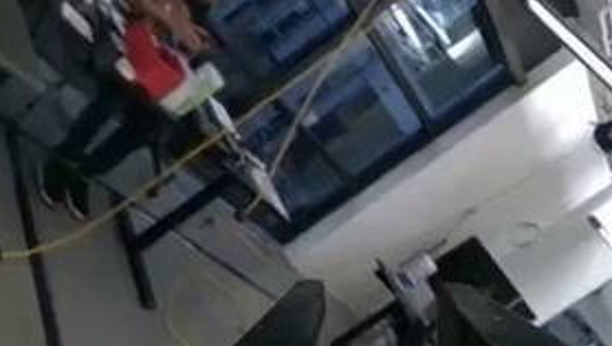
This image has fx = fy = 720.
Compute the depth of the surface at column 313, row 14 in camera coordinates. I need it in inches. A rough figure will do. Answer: 152 in, roughly.
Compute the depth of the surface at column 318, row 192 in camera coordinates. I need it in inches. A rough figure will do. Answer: 194 in, roughly.
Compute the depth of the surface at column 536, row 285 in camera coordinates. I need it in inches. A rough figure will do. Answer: 198 in, roughly.
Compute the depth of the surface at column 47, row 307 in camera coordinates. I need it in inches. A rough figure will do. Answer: 103 in, roughly.
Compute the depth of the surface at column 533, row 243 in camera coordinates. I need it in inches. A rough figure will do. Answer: 197 in, roughly.
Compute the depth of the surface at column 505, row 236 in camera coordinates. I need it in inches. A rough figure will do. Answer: 199 in, roughly.
